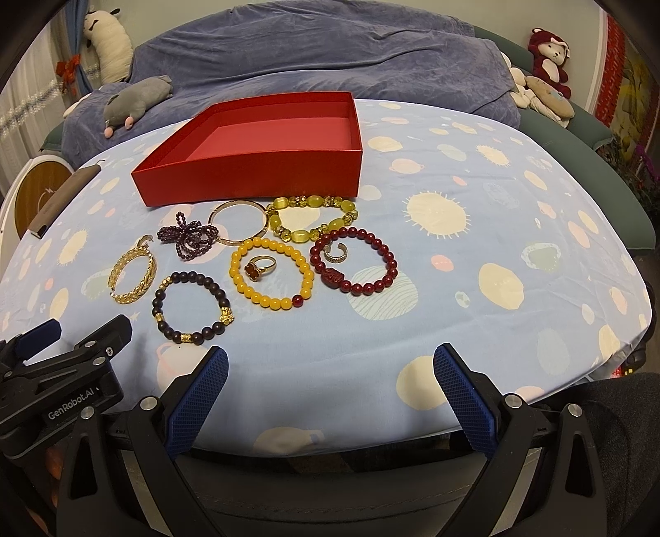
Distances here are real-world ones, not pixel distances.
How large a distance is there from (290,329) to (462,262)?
0.144 metres

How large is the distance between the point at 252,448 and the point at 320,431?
4.0 cm

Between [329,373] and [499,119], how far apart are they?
1.259m

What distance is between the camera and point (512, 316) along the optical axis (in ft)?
0.521

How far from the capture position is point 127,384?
0.125 meters

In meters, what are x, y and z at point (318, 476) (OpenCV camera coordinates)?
(-0.008, 0.114, 0.116)

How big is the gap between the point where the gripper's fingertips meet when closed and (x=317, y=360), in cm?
2.2

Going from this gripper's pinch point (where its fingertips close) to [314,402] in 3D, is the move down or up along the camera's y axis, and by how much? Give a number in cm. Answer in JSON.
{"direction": "down", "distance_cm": 3.2}

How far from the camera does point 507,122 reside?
79.7 cm

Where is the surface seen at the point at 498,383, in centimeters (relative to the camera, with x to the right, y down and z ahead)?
(10.9, 6.8, 13.0)

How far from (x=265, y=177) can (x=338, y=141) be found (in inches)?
5.76

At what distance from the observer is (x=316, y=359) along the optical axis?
146mm

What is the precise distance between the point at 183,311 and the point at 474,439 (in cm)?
18.4

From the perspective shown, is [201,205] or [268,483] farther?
[201,205]

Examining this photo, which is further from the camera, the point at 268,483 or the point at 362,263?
the point at 362,263

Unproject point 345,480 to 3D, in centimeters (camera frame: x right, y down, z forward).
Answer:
(0.8, 11.6, 11.3)

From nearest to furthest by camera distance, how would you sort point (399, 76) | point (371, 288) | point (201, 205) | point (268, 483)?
point (268, 483)
point (371, 288)
point (201, 205)
point (399, 76)

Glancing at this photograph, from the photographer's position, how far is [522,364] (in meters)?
0.136

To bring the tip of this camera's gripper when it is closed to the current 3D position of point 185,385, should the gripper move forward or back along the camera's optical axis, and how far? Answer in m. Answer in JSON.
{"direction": "back", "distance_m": 0.052}

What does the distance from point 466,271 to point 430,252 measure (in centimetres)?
3.4

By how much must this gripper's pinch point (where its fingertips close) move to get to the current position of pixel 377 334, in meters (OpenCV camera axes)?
(0.028, -0.002, 0.026)

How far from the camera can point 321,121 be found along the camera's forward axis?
358mm

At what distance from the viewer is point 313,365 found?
0.469 feet

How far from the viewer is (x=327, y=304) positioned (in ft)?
0.552

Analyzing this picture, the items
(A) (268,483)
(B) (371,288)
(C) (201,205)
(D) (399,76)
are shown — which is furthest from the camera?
(D) (399,76)

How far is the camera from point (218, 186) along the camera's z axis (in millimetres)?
219

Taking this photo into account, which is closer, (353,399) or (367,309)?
(353,399)
